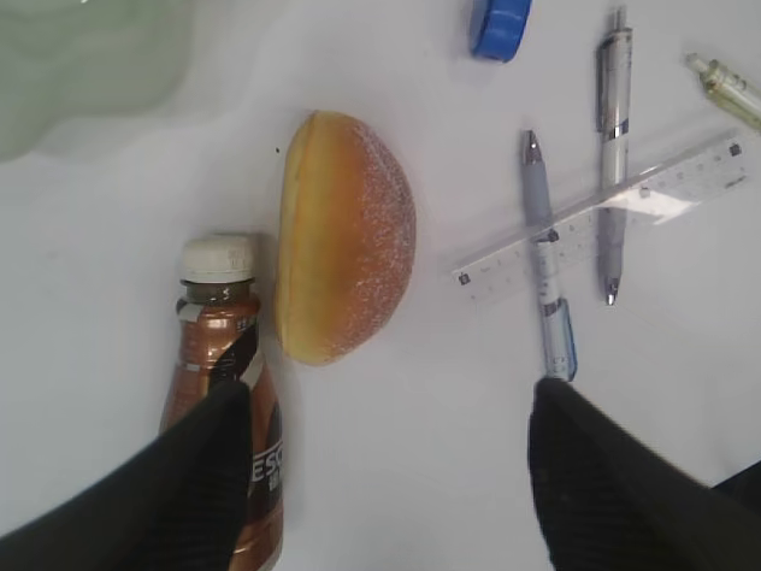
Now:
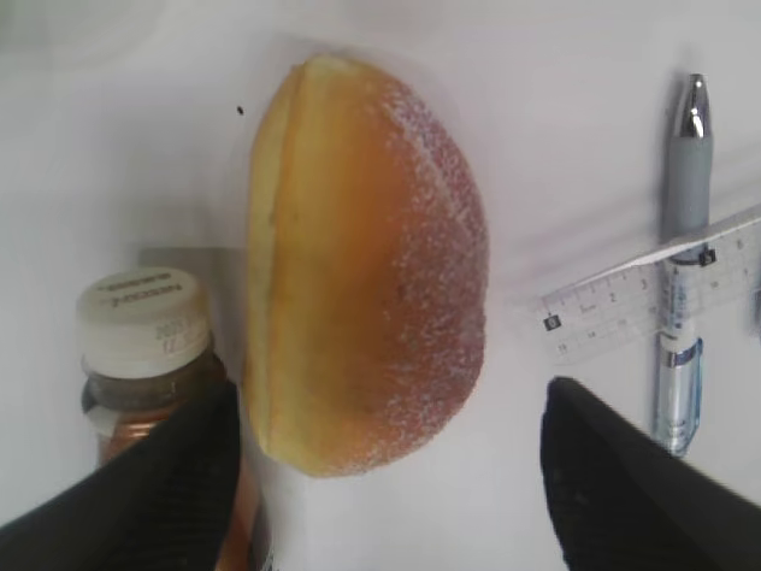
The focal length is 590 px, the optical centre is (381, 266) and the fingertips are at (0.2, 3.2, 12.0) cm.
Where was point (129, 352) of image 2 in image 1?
[212, 266]
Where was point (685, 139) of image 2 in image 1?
[530, 164]
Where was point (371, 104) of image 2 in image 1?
[348, 127]
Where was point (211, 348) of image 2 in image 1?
[252, 281]
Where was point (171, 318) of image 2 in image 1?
[237, 247]
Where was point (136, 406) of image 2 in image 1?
[212, 302]
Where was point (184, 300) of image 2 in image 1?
[243, 241]
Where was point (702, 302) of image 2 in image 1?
[557, 267]
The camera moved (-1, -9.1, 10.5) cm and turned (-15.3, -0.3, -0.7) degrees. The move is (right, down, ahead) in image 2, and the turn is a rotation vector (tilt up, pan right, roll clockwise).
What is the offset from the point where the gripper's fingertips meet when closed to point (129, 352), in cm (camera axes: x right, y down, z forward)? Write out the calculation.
In image 1: (212, 266)
Lens distortion: small
With the camera's turn undone = (212, 266) rotated by (15.3, 0.3, 0.7) degrees = (210, 103)
Shift in y = 103 - 352 = -249 px
Pixels from centre = 103 - 266 = -163 px
Depth = (focal length · move down - pixels from centre · move ahead) / shift = (590 · (-9.1) - (-163) · 10.5) / (-249) = (-5369 - (-1711.5)) / (-249) = -3657.5 / (-249) = 14.7 cm
Right of the camera = (x - centre x) · depth / focal length = (129 - 381) · 14.7 / 590 = -6.3 cm
Down from the camera = (y - centre y) · depth / focal length = (352 - 266) · 14.7 / 590 = 2.1 cm
From the fingertips = (right, down, depth) - fingertips = (-6.3, 2.1, 14.7) - (0.2, 3.2, 12.0) = (-6.5, -1.1, 2.7) cm
Would closing now pinch that exact spot? no
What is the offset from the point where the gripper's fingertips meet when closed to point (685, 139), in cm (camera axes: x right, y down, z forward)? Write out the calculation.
In image 1: (530, 164)
Lens distortion: small
With the camera's turn undone = (530, 164) rotated by (15.3, 0.3, 0.7) degrees = (549, -9)
Shift in y = -9 - 139 = -148 px
Pixels from centre = -9 - 266 = -275 px
Depth = (focal length · move down - pixels from centre · move ahead) / shift = (590 · (-9.1) - (-275) · 10.5) / (-148) = (-5369 - (-2887.5)) / (-148) = -2481.5 / (-148) = 16.8 cm
Right of the camera ≈ 8.5 cm
Down from the camera ≈ -3.6 cm
From the fingertips = (right, down, depth) - fingertips = (8.5, -3.6, 16.8) - (0.2, 3.2, 12.0) = (8.3, -6.8, 4.8) cm
Would closing now pinch that exact spot? no
